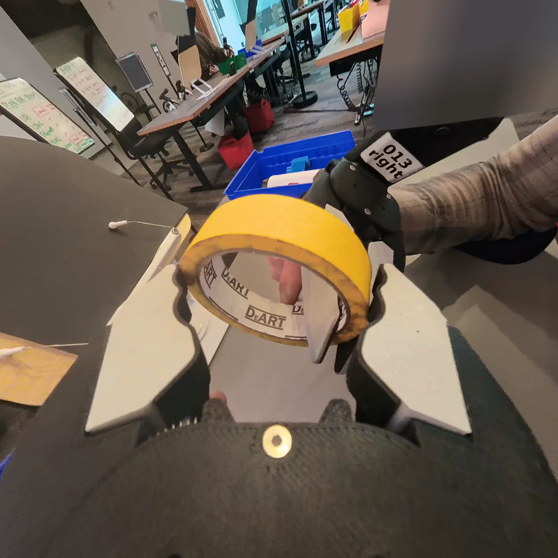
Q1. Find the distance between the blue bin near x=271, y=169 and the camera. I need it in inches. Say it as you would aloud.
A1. twenty-eight inches

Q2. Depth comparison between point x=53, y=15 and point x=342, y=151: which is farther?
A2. point x=53, y=15

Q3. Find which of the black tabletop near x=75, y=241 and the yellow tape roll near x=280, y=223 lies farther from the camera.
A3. the black tabletop

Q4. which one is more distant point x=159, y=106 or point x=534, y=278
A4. point x=159, y=106

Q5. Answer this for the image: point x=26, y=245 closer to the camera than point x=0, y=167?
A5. yes

